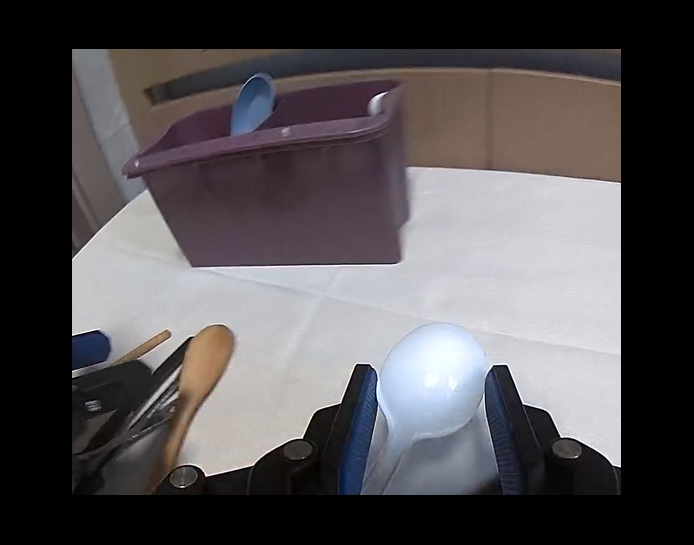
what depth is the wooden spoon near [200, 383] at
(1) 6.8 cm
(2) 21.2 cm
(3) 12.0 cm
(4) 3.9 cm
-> (2) 21.2 cm
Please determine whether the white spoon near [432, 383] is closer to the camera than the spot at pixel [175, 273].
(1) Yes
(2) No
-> (1) Yes
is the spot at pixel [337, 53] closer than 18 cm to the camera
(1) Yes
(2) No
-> (2) No
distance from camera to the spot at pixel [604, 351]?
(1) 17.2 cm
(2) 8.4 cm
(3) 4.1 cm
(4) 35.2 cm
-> (1) 17.2 cm
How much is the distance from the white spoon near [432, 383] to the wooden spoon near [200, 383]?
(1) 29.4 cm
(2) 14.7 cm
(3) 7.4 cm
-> (2) 14.7 cm
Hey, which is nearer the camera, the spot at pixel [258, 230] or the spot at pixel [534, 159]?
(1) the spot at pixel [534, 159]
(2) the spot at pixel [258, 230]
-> (2) the spot at pixel [258, 230]
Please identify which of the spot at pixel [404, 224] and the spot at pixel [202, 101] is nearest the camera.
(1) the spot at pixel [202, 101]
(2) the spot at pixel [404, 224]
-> (2) the spot at pixel [404, 224]
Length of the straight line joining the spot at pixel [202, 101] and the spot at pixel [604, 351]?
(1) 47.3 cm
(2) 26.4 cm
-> (1) 47.3 cm
